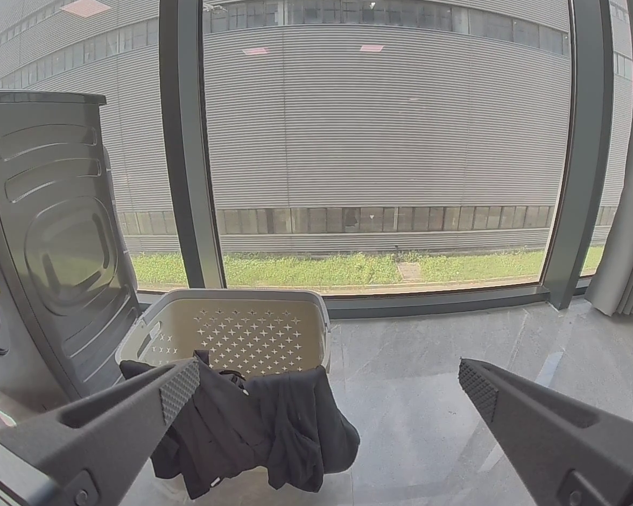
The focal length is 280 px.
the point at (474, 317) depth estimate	105.1 centimeters
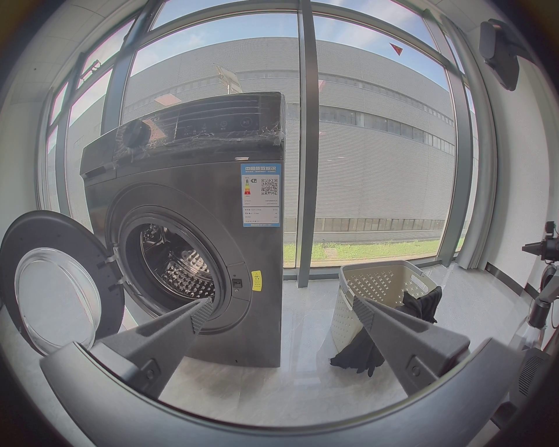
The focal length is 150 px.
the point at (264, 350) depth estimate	41.0 centimeters
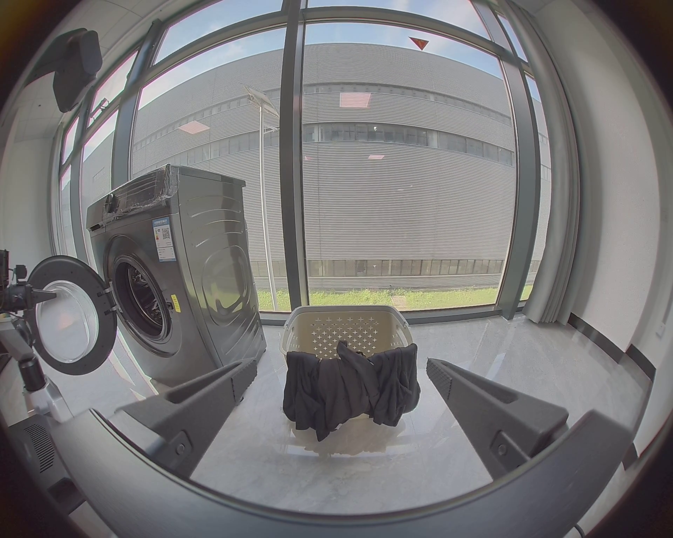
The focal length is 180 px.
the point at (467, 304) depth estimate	116.3 centimeters
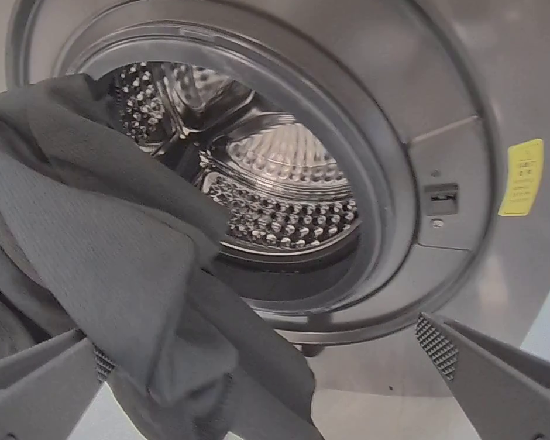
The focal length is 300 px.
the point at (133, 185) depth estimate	11.4 centimeters
